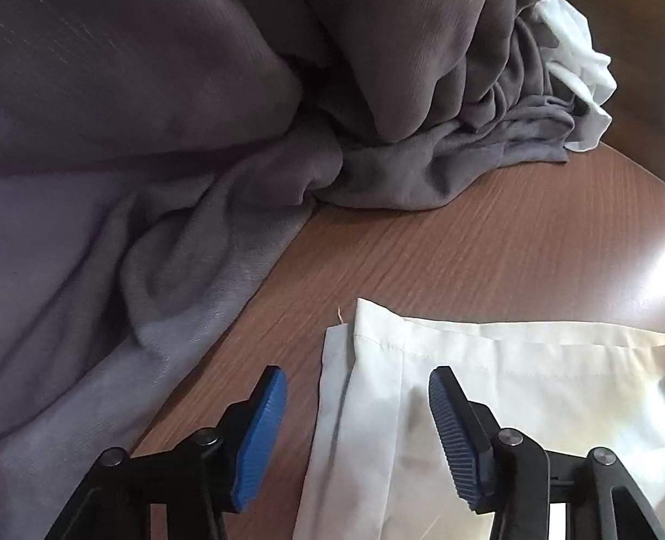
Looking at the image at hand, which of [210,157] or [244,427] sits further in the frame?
[210,157]

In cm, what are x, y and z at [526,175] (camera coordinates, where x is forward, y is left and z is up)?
(21.8, -14.6, 7.5)

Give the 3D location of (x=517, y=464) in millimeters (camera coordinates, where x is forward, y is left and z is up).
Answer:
(58, -41, -44)

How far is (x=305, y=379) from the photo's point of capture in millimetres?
139

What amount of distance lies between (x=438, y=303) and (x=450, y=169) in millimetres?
89

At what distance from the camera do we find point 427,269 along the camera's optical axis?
0.17 m

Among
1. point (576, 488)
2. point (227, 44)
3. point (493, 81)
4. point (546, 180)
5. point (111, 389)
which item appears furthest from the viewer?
point (546, 180)

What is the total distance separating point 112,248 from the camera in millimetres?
126

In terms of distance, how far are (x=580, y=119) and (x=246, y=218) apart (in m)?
0.29

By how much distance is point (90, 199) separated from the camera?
4.23 inches

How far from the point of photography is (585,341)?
139 millimetres

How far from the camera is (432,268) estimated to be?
0.558ft

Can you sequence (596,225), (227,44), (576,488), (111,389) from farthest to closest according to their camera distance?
(596,225), (111,389), (227,44), (576,488)

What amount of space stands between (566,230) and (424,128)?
11.9 cm

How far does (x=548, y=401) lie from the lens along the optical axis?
0.393 ft

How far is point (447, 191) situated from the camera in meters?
0.19

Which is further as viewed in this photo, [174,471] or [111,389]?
[111,389]

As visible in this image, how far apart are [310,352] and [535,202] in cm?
18.2

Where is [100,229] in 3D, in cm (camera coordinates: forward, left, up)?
(12.1, 10.2, 1.9)

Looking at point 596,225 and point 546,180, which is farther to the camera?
point 546,180

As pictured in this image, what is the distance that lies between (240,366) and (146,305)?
50 millimetres

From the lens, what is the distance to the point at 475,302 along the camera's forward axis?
0.518 feet

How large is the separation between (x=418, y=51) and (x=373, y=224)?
0.331 feet
